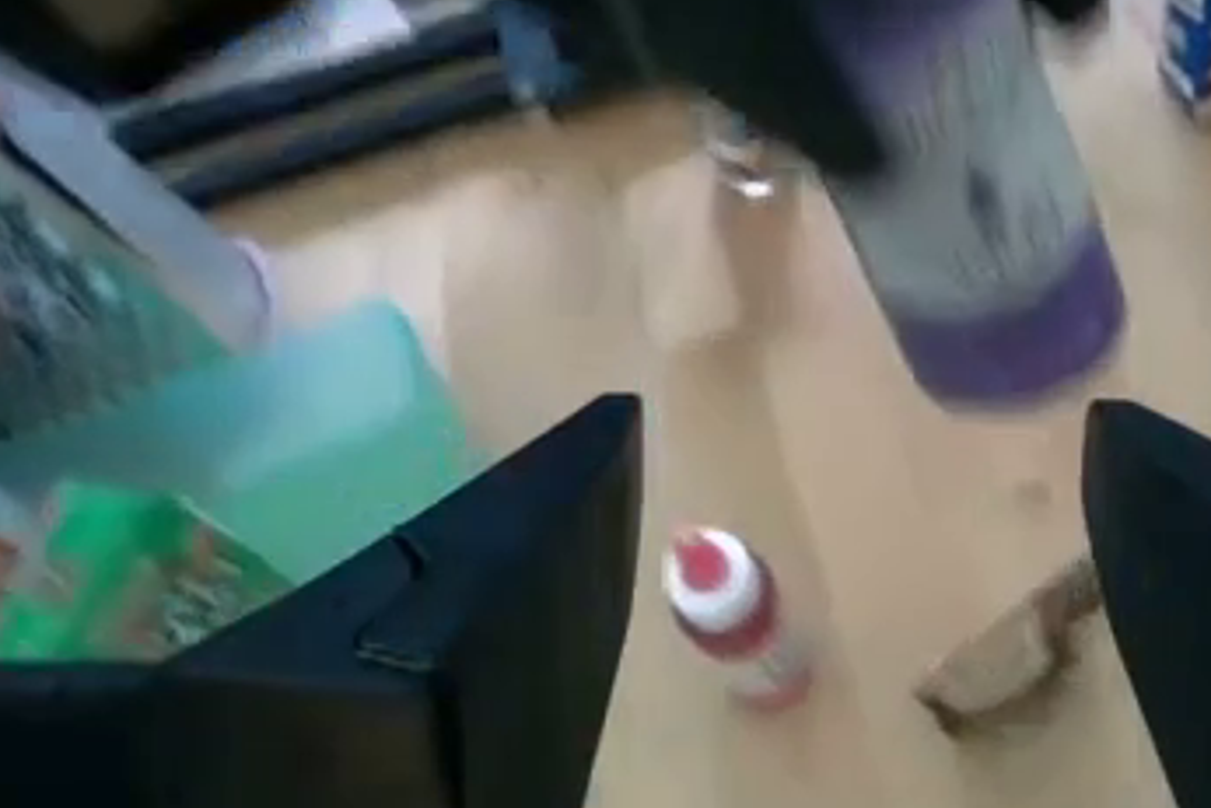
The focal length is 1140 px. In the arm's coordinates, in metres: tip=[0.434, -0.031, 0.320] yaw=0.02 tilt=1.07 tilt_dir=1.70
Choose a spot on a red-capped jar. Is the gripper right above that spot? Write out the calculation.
Red-capped jar: pixel (719, 582)
Spot straight below the gripper: below the picture
Offset right in the picture ≈ -0.068 m
Offset up in the picture ≈ 0.091 m
Picture right, in the arm's axes = (cos(yaw), sin(yaw)) = (cos(0.02), sin(0.02)) = (1.000, 0.020)
Picture up, in the arm's axes = (-sin(yaw), cos(yaw)) = (-0.020, 1.000)
Move = offset right × picture right + offset up × picture up = -0.068 × (1.000, 0.020) + 0.091 × (-0.020, 1.000) = (-0.070, 0.090) m
New position = tip + move = (0.434, -0.031) + (-0.070, 0.090) = (0.364, 0.059) m
Distance to move = √((-0.070)² + 0.090²) = 0.114 m
Lined up (within 0.02 m)? 0.114 ≥ 0.02, so no
